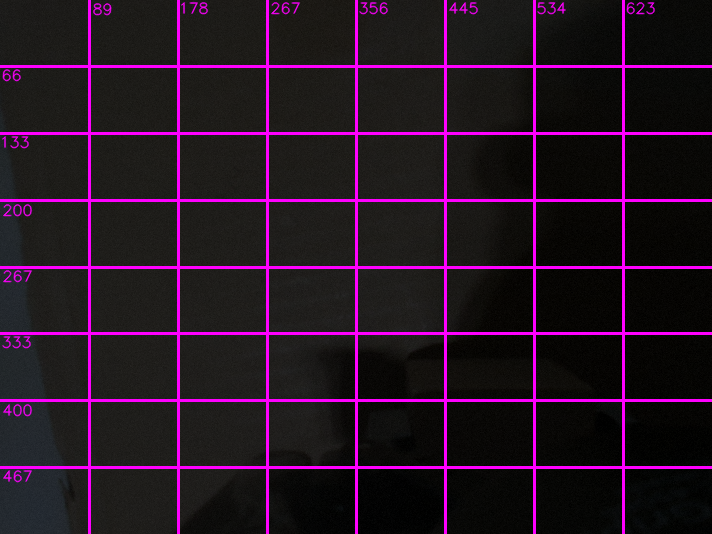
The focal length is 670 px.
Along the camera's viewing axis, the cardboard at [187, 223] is 24.8 cm out.
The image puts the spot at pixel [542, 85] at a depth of 23.8 cm.
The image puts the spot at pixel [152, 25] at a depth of 24.9 cm.
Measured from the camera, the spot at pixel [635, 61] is 23.5 cm away.
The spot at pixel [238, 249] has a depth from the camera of 24.7 cm.
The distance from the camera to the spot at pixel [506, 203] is 23.9 cm.
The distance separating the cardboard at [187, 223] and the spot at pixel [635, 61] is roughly 17.0 cm.
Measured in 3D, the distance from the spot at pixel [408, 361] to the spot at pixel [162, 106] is 12.9 cm.
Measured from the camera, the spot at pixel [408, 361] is 22.5 cm away.
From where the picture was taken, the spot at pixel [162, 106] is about 24.9 cm away.
